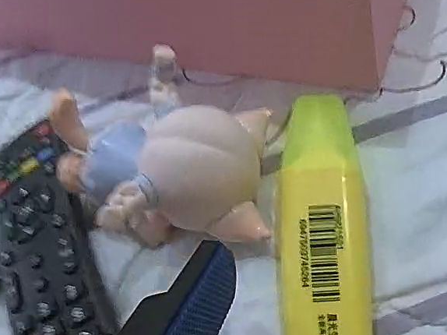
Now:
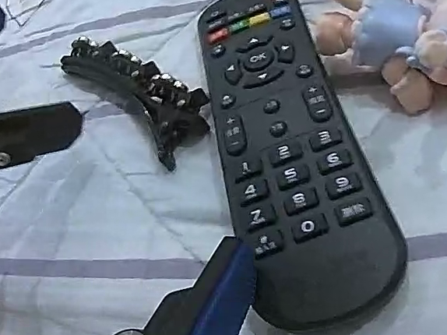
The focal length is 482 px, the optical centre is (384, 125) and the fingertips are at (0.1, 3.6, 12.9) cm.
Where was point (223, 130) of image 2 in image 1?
[6, 287]
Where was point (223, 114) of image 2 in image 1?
[6, 272]
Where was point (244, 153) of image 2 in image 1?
[21, 311]
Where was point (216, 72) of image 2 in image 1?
[1, 228]
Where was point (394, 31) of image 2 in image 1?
[114, 173]
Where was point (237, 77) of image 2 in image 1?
[13, 232]
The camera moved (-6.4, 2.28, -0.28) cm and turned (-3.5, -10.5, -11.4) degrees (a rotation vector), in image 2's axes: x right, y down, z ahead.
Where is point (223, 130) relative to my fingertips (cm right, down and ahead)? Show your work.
Same point in image 1: (6, 287)
Lens distortion: too large to triangulate
Depth by eye ≈ 15.1 cm
Right of the camera ≈ -5.3 cm
Down from the camera ≈ 0.1 cm
From the fingertips = (right, down, depth) - fingertips = (-5.3, 0.1, 15.1) - (0.1, 3.6, 12.9) = (-5.4, -3.5, 2.2) cm
Would the fingertips close on that exact spot? no
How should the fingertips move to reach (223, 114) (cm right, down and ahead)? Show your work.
Same point in image 1: (6, 272)
Lens distortion: too large to triangulate
Depth by eye ≈ 15.6 cm
Right of the camera ≈ -5.4 cm
Down from the camera ≈ -0.4 cm
From the fingertips = (right, down, depth) - fingertips = (-5.4, -0.4, 15.6) - (0.1, 3.6, 12.9) = (-5.5, -4.0, 2.7) cm
Would the fingertips close on that exact spot? no
